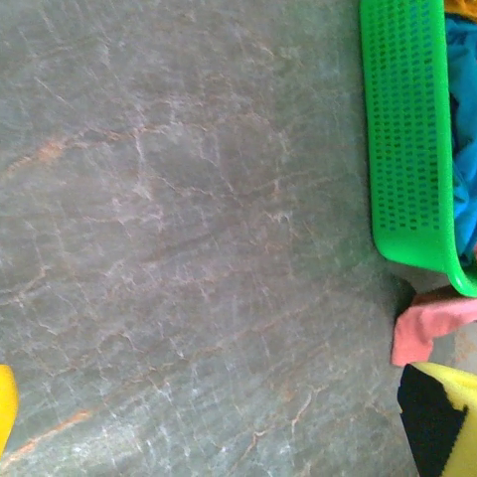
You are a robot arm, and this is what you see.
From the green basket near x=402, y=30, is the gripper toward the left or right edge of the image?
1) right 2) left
2) left

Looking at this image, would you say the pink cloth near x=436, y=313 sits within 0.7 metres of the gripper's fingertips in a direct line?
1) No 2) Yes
2) Yes

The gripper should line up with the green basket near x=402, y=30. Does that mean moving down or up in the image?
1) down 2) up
2) up

